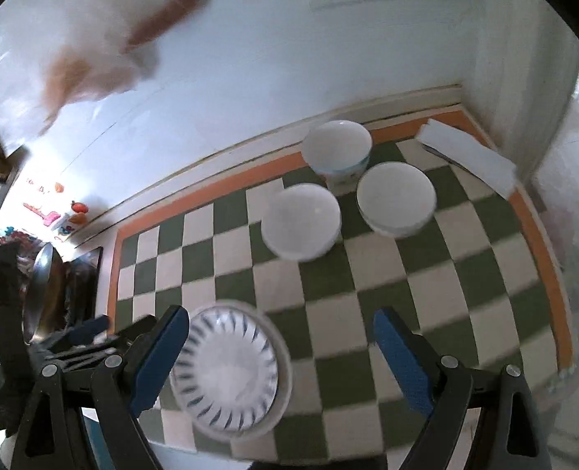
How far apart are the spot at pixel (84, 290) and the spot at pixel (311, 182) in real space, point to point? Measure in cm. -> I get 66.7 cm.
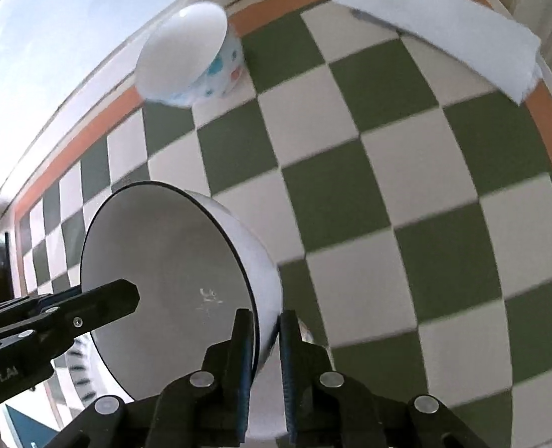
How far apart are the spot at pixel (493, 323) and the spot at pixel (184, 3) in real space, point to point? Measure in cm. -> I get 45.3 cm.
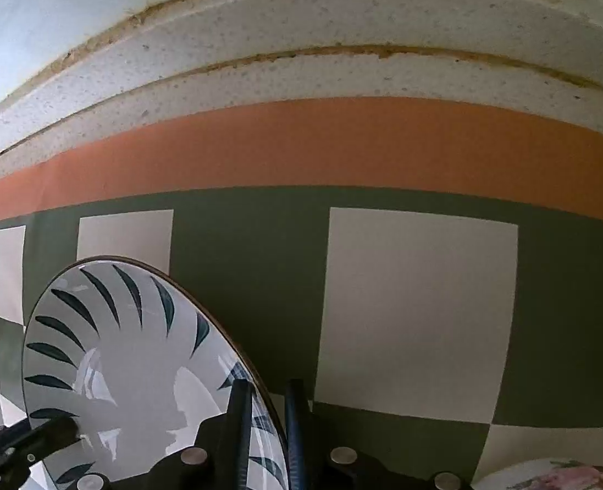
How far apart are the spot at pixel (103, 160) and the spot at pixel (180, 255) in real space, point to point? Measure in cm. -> I get 7.9 cm.
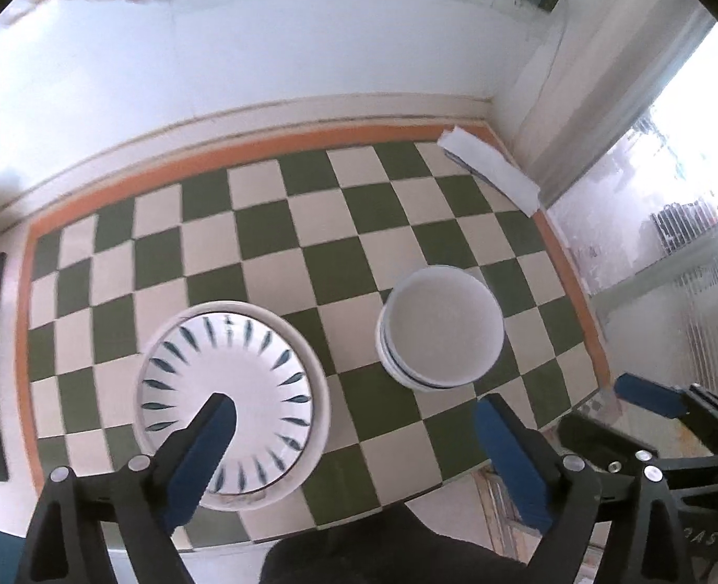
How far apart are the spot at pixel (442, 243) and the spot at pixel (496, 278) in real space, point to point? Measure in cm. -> I get 9.2 cm.
